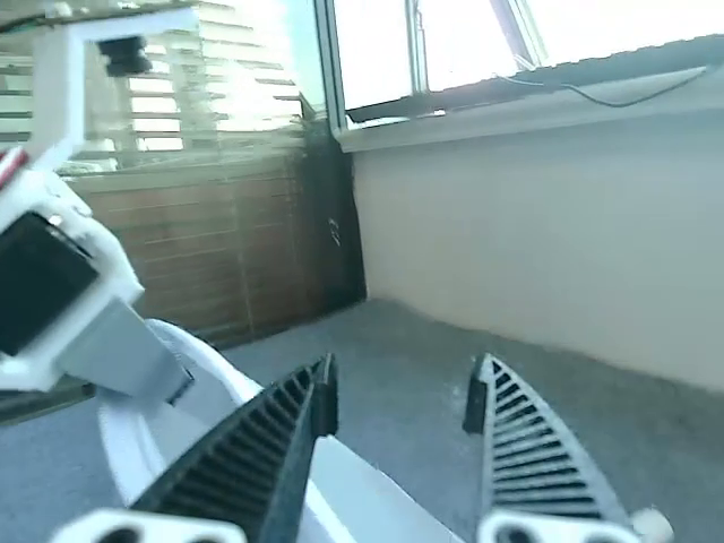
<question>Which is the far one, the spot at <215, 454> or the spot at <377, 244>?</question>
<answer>The spot at <377, 244></answer>
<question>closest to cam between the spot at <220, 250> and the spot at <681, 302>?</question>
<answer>The spot at <681, 302></answer>
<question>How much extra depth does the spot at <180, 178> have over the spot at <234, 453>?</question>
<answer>Approximately 56.2 cm</answer>
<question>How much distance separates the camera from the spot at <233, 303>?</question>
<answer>Approximately 70.7 cm</answer>
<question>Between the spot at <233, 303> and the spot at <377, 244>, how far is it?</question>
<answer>Approximately 22.8 cm</answer>
